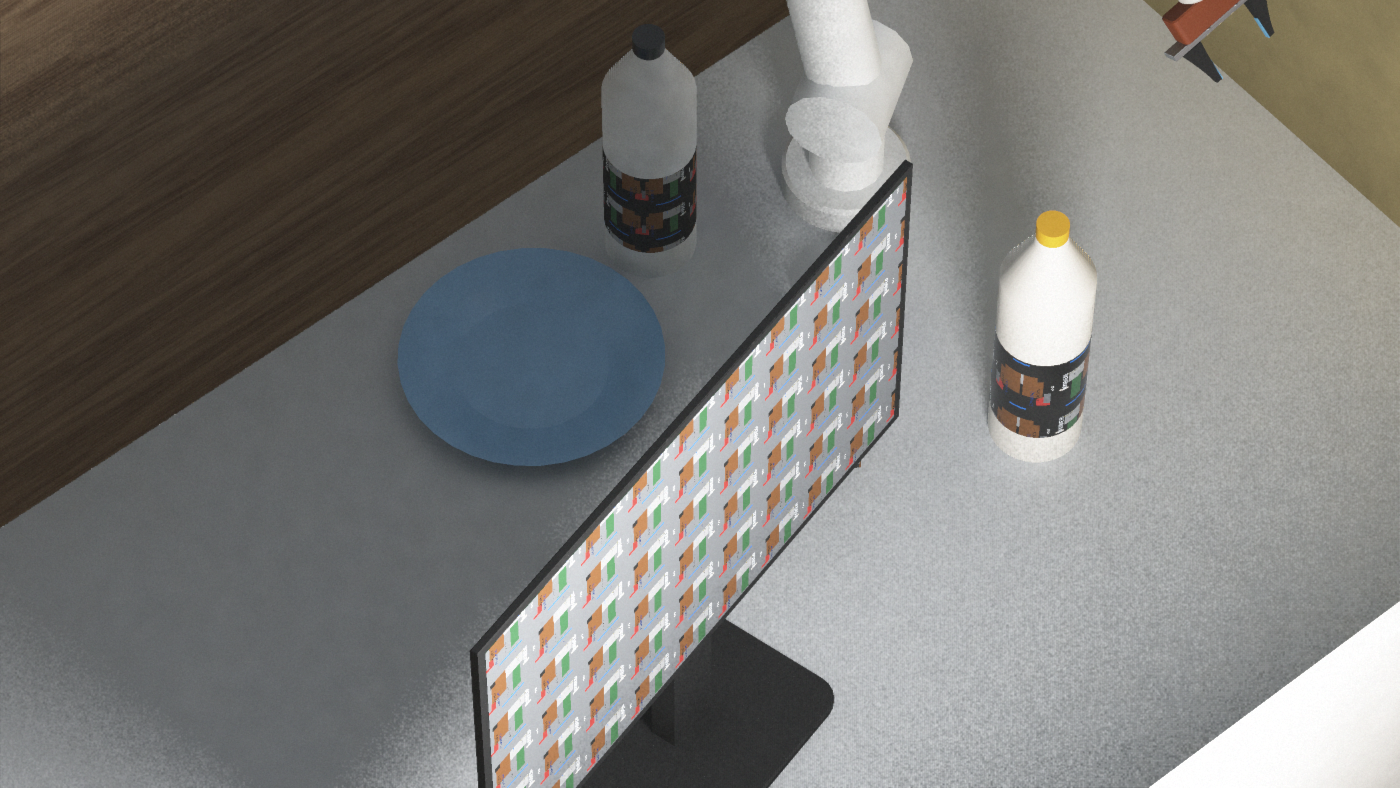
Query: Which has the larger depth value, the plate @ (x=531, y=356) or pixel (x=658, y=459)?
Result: the plate @ (x=531, y=356)
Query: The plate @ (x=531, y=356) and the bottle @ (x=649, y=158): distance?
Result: 0.8 ft
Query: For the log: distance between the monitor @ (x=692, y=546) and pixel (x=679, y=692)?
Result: 0.8 ft
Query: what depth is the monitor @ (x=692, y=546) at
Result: 14.9 ft
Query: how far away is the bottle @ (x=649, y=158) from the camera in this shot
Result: 16.3 ft
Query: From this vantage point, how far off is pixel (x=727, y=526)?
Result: 15.1 ft
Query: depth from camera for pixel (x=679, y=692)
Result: 15.6 ft
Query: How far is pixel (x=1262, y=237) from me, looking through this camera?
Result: 16.9 ft
